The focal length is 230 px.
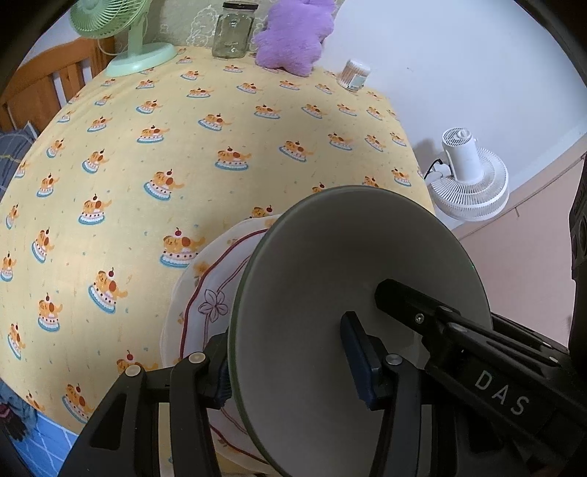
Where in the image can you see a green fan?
(135,40)

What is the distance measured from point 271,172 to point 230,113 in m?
0.12

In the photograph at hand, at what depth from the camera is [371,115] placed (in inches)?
14.84

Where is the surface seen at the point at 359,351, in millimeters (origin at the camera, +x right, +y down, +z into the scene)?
(26, 39, 85)

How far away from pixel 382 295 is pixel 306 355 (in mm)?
53

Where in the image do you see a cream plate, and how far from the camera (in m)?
(173, 323), 0.123 m

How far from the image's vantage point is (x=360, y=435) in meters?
0.09

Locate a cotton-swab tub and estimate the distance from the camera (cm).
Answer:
(353, 75), 36.4 cm

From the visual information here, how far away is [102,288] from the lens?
0.14m

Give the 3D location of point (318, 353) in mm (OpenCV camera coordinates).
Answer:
(11, 49, 106)

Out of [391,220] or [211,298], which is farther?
[211,298]

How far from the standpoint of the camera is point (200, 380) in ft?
0.22

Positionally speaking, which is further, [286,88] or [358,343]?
[286,88]

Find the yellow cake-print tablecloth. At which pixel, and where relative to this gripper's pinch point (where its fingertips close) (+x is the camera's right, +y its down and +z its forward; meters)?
(184, 146), offset (-0.129, -0.161, 0.085)

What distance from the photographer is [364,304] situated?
0.12 meters

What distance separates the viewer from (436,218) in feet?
0.32

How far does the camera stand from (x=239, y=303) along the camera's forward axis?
0.06m

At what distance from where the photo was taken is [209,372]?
0.07 m

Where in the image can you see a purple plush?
(294, 32)

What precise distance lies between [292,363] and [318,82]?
50.0 centimetres

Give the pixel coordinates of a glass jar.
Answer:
[233, 32]
